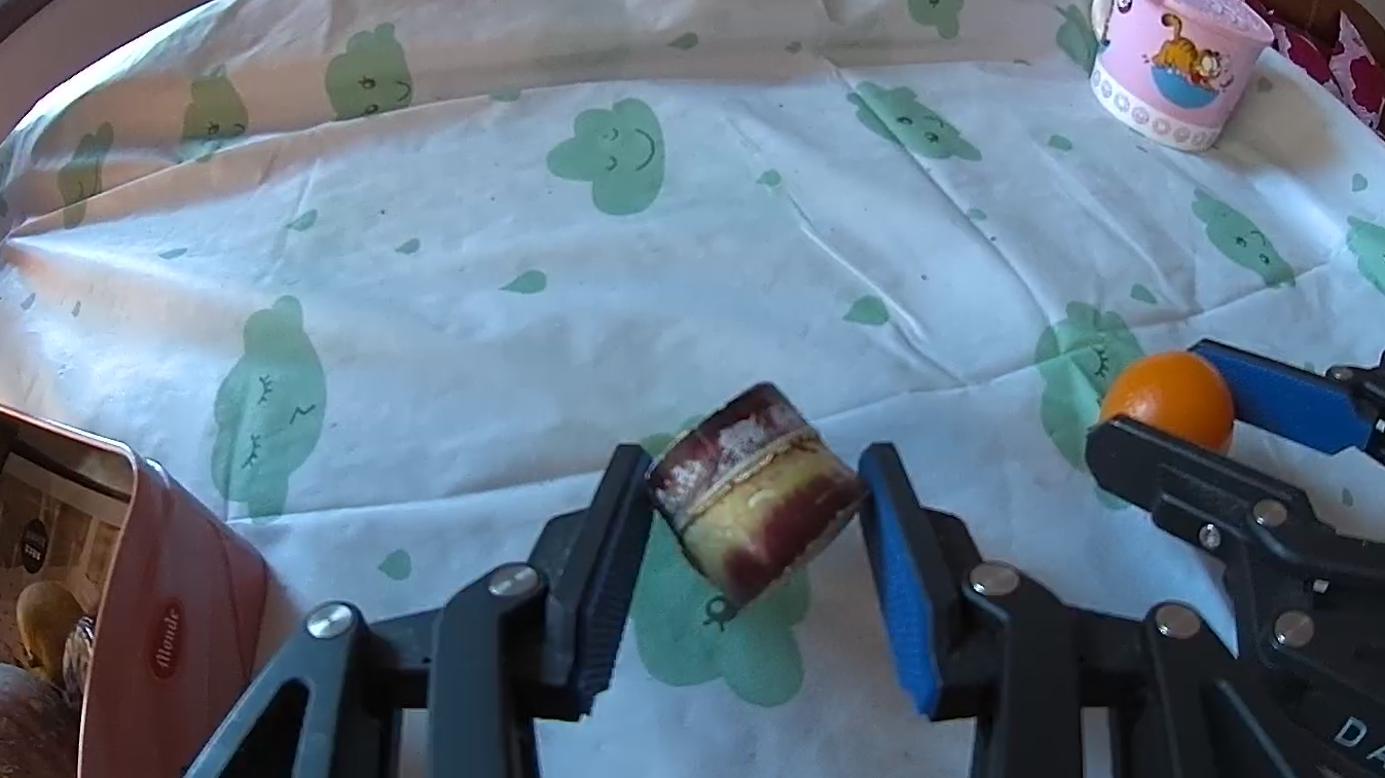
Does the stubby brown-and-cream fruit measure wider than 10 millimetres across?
yes
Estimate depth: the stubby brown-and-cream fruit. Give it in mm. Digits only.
95
